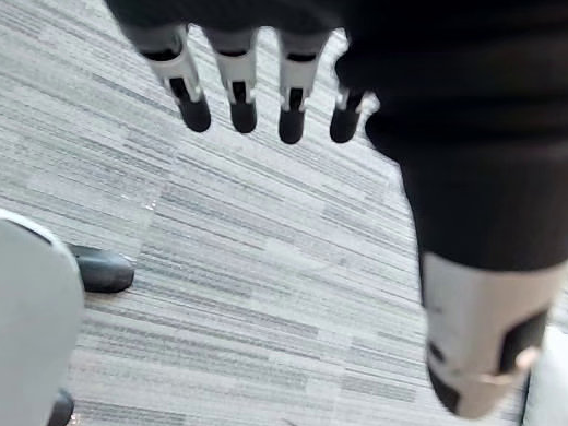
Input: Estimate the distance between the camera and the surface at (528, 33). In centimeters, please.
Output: 4.3 cm
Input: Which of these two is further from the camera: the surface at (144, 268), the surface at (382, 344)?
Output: The surface at (382, 344)
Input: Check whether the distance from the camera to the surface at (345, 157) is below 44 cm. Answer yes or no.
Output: No
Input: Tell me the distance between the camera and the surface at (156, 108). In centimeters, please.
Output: 57.4 cm
